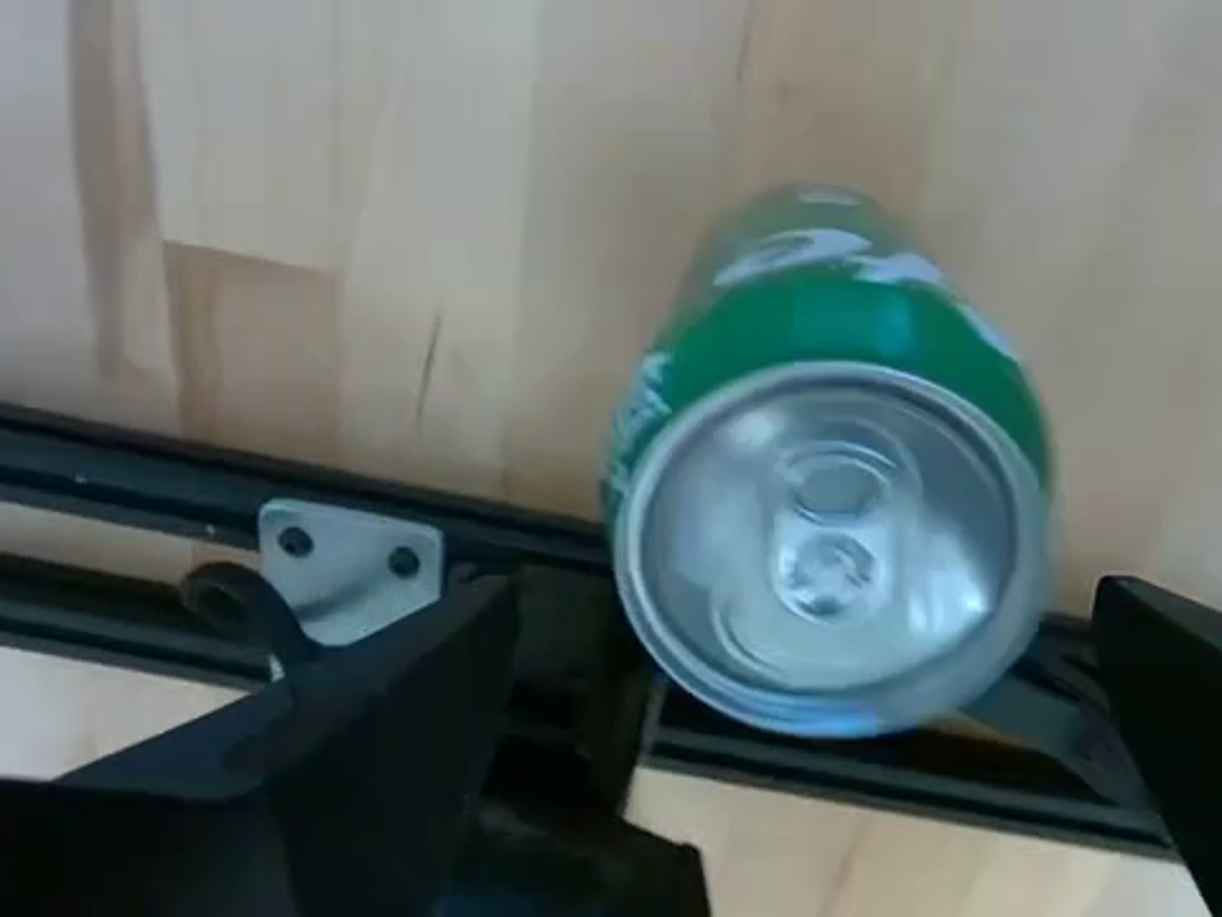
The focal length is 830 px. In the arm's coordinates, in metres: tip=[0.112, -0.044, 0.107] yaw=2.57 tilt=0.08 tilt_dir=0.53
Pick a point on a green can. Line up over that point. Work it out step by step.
Green can: pixel (828, 561)
Going straight down, the gripper lands at: (794, 593)
Offset right in the image ~ 0.005 m
Offset up in the image ~ 0.004 m
Image right, in the arm's axes = (cos(yaw), sin(yaw)) = (cos(2.57), sin(2.57)) = (-0.841, 0.541)
Image up, in the arm's axes = (-sin(yaw), cos(yaw)) = (-0.541, -0.841)
Move = offset right * image right + offset up * image up = 0.005 * (-0.841, 0.541) + 0.004 * (-0.541, -0.841) = (-0.006, -0.001) m
New position = tip + move = (0.112, -0.044) + (-0.006, -0.001) = (0.106, -0.045) m
Distance to move = sqrt((-0.006)**2 + (-0.001)**2) = 0.006 m
Already lined up (within 0.02 m)? 0.006 < 0.02, so yes
